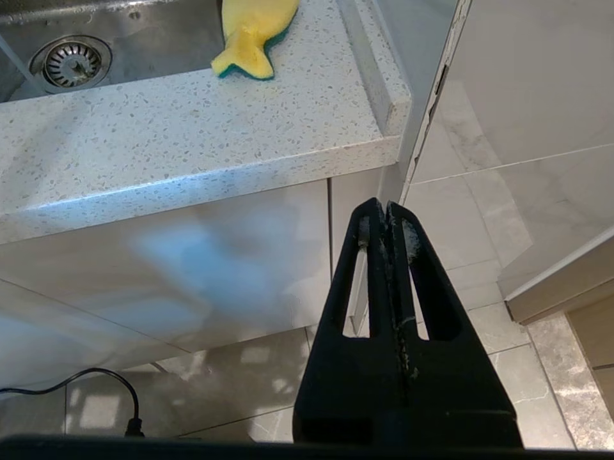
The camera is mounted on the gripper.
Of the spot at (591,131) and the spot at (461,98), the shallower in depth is the spot at (461,98).
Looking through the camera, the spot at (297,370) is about 102.4 centimetres away.
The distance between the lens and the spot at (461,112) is 25.5 centimetres.
